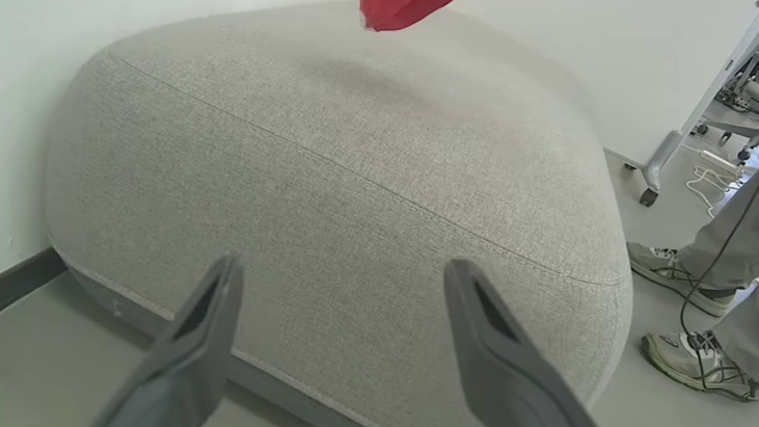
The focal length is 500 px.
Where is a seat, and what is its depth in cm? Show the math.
Position in the image: (341, 203)
Opposite edges: (93, 57), (624, 348)
Size in the image = sqrt((624 - 93)^2 + (348 - 57)^2) = 606 px
Actual size: about 53.8 cm
Depth = focal length * actual size / size in the image = 500 * 53.8 / 606 = 44.4 cm
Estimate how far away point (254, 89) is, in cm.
44.5
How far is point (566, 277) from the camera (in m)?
0.404
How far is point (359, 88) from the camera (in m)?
0.489
